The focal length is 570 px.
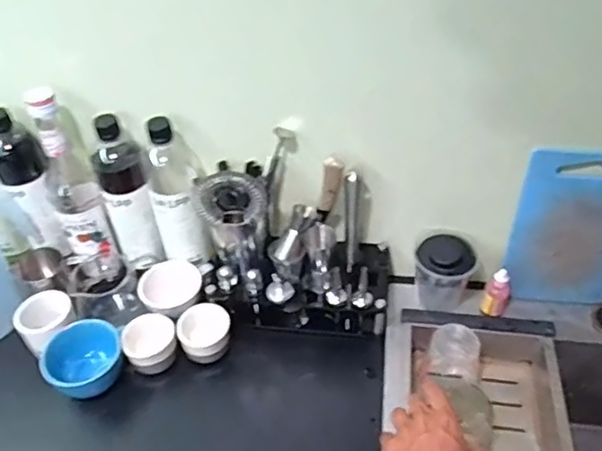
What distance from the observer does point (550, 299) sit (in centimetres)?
80.1

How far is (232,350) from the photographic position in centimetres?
77.7

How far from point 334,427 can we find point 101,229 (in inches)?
15.85

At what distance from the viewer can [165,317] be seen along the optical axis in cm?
74.7

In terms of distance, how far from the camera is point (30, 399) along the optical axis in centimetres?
73.8

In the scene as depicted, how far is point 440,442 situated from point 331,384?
0.202 metres

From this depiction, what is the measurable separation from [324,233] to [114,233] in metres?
0.301

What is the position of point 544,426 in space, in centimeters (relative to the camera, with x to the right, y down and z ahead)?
(30.6, 25.2, 71.4)

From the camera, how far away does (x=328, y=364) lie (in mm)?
751

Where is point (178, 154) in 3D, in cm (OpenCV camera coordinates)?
(-15.9, -9.1, 73.8)

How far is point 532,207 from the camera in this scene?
71.6 cm

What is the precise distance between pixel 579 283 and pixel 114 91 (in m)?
0.699

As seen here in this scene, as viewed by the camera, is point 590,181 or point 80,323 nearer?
point 590,181

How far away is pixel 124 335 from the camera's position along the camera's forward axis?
2.424ft

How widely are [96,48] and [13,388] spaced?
472mm

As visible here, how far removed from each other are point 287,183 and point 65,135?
0.927ft

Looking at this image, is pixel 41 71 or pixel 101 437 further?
pixel 41 71

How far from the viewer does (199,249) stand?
789 millimetres

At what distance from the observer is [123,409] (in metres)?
0.727

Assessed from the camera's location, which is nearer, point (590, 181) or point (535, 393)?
point (590, 181)

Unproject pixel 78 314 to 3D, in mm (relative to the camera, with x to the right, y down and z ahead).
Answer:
(-299, 120, 766)
